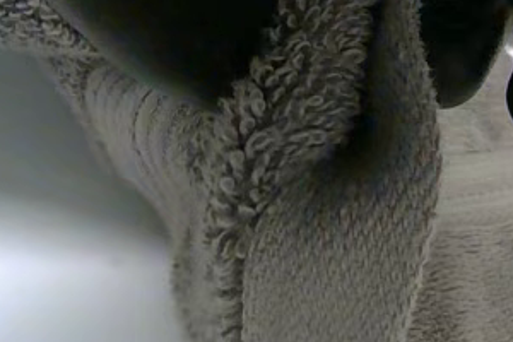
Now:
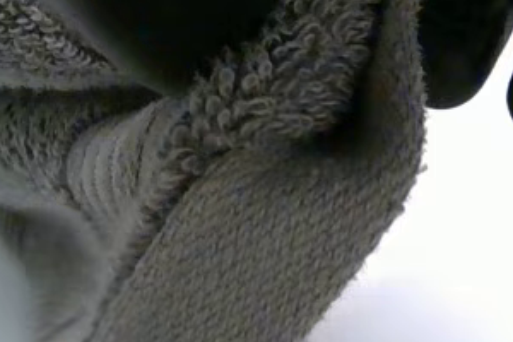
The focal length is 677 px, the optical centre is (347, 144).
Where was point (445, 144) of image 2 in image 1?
out of view
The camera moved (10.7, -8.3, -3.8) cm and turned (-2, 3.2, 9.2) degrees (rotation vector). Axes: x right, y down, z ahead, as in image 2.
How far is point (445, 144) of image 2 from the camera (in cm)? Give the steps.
In image 1: out of view, so can't triangulate
Depth by eye ≈ 50.4 cm
